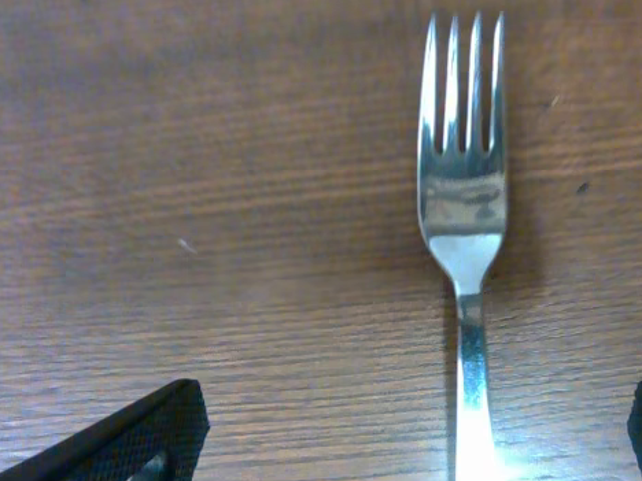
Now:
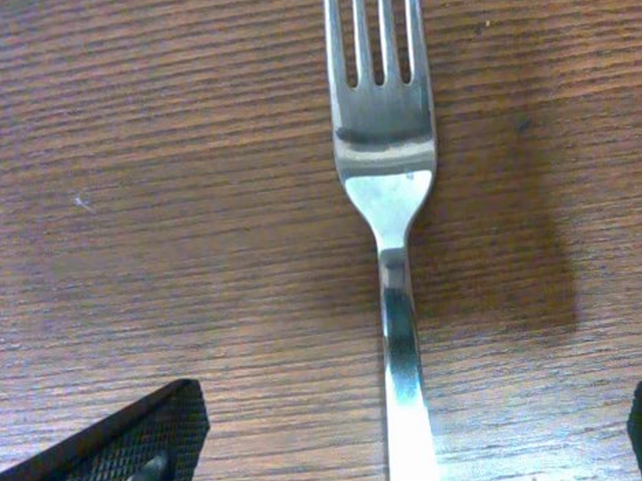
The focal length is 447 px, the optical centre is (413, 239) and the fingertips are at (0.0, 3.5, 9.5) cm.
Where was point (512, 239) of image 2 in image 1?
[570, 290]
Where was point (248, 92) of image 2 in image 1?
[341, 152]
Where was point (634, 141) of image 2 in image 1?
out of view
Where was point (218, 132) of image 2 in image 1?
[312, 185]
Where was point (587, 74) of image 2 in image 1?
[640, 149]
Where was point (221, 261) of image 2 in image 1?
[309, 300]
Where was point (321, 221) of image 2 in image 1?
[402, 269]
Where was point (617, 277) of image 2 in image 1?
out of view
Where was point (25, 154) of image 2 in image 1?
[138, 199]
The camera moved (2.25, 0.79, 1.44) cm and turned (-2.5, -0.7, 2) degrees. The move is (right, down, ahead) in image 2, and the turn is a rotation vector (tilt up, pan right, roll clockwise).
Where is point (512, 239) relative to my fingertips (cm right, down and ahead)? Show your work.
In image 1: (570, 290)
Lens distortion: small
With the camera's turn undone = (570, 290) rotated by (2.5, 0.7, -2) degrees = (577, 265)
Shift in x = 577 − 512 = 65 px
Pixels from centre = 577 − 413 = 164 px
Depth = (focal length × move right − pixels from centre × move ahead) / shift = (447 × 2.25 − 164 × 1.44) / 65 = (1005.75 − 236.16) / 65 = 769.59 / 65 = 11.8 cm
Right of the camera = (x − centre x) × depth / focal length = (512 − 413) × 11.8 / 447 = 2.6 cm
Down from the camera = (y − centre y) × depth / focal length = (239 − 239) × 11.8 / 447 = 0.0 cm
From the fingertips = (right, down, depth) − fingertips = (2.6, 0.0, 11.8) − (0.0, 3.5, 9.5) = (2.6, -3.5, 2.3) cm
Between the fingers? no
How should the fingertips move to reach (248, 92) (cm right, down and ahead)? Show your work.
In image 1: (341, 152)
Lens distortion: small
With the camera's turn undone = (341, 152) rotated by (2.5, 0.7, -2) degrees = (343, 134)
Shift in x = 343 − 248 = 95 px
Pixels from centre = 343 − 413 = -70 px
Depth = (focal length × move right − pixels from centre × move ahead) / shift = (447 × 2.25 − (-70) × 1.44) / 95 = (1005.75 − (-100.8)) / 95 = 1106.55 / 95 = 11.6 cm
Right of the camera = (x − centre x) × depth / focal length = (248 − 413) × 11.6 / 447 = -4.3 cm
Down from the camera = (y − centre y) × depth / focal length = (92 − 239) × 11.6 / 447 = -3.8 cm
From the fingertips = (right, down, depth) − fingertips = (-4.3, -3.8, 11.6) − (0.0, 3.5, 9.5) = (-4.3, -7.3, 2.1) cm
Between the fingers? no
